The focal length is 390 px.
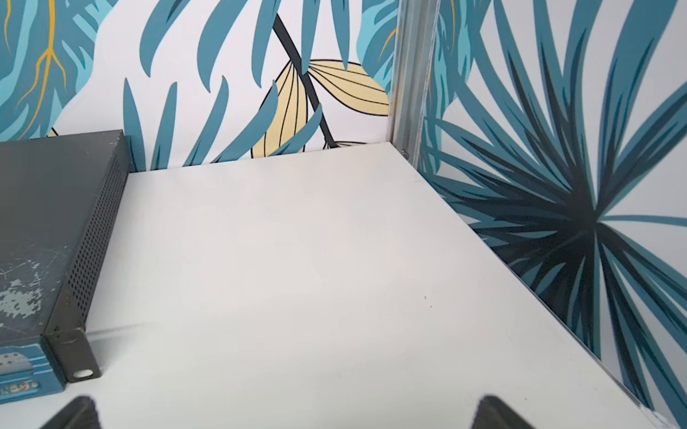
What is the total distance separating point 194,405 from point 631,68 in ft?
1.098

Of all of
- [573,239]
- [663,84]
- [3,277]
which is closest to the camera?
[3,277]

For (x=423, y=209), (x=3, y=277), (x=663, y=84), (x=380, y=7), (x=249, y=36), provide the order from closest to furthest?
(x=3, y=277), (x=663, y=84), (x=423, y=209), (x=249, y=36), (x=380, y=7)

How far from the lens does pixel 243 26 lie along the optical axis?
42.5cm

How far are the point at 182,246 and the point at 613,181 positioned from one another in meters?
0.334

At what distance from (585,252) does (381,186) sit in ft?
0.599

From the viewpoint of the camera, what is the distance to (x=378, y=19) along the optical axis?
1.560ft

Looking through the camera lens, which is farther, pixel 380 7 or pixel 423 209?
pixel 380 7

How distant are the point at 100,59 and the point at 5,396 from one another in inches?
12.93

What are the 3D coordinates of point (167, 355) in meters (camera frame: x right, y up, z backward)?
(-0.118, -0.088, -0.246)

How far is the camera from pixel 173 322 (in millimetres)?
267

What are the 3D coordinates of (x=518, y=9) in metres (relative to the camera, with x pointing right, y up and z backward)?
(0.146, 0.164, -0.350)

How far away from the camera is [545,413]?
0.799ft

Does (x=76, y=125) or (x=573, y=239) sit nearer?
(x=573, y=239)

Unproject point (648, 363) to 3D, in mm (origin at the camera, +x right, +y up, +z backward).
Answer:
(202, -93, -302)

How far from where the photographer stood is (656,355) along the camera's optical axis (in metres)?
0.296

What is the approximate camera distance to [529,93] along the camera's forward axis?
354 millimetres

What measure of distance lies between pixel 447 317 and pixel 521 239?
0.471ft

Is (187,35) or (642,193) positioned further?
(187,35)

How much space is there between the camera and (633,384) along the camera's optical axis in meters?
0.317

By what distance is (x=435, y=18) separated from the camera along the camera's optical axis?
463 mm

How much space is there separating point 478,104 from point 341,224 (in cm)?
18.6

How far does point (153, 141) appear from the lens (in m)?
0.451
